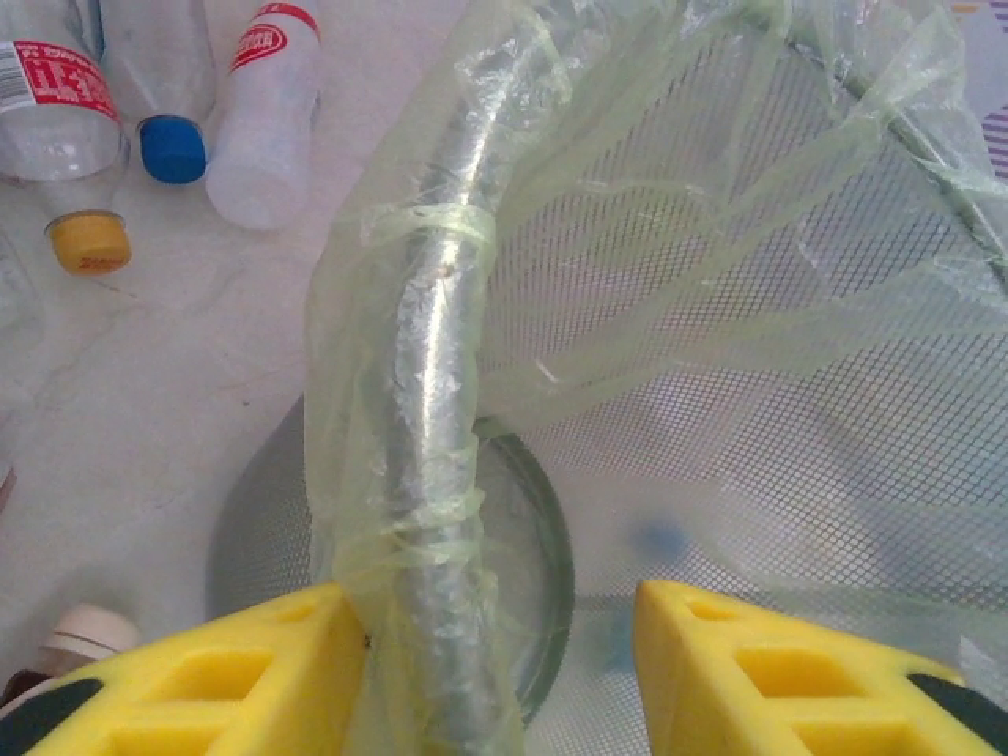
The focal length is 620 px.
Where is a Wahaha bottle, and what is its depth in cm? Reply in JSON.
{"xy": [260, 164], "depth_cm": 33.1}
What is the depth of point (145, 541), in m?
0.290
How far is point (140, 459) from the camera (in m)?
0.299
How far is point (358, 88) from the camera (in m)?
0.444
